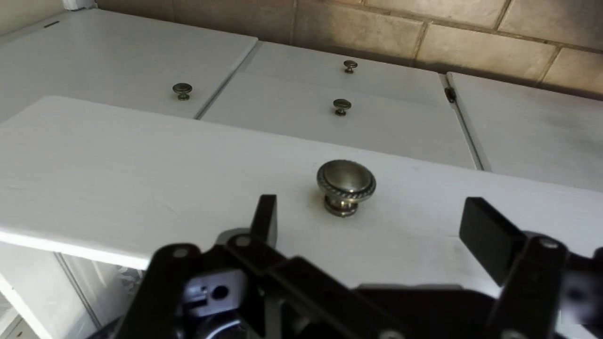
In this photo, of point (129, 318) and the knob near (346, 181), the more distant one is the knob near (346, 181).
Looking at point (447, 93) and point (157, 321), what sits nearer the lens is point (157, 321).
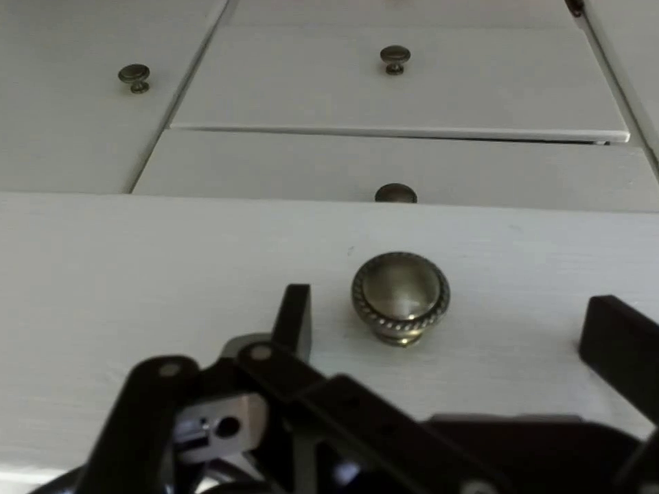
In this photo, of point (136, 46) and point (58, 231), the more distant one is point (136, 46).
Looking at the drawer near (115, 288) and point (220, 158), what sits nearer the lens is the drawer near (115, 288).
